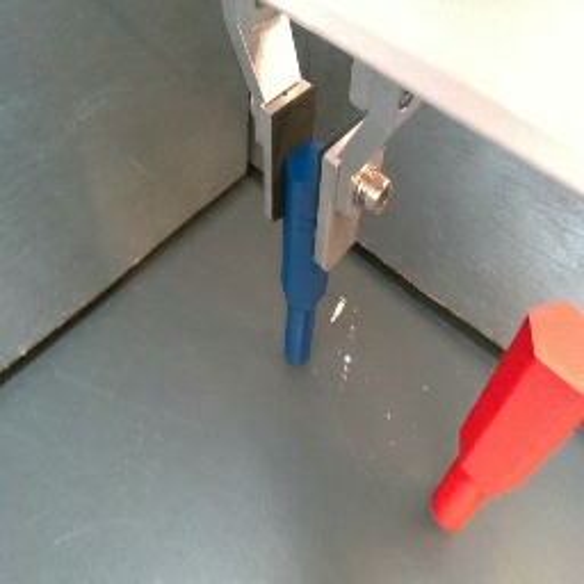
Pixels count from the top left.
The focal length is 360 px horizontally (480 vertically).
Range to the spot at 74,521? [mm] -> 166 millimetres.
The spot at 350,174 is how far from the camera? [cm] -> 11.3 centimetres.
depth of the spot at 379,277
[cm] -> 24.2 centimetres.
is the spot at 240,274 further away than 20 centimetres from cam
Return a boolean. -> True
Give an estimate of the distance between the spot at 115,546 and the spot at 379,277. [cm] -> 18.8 centimetres.
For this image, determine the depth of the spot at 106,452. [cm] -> 18.3 centimetres.
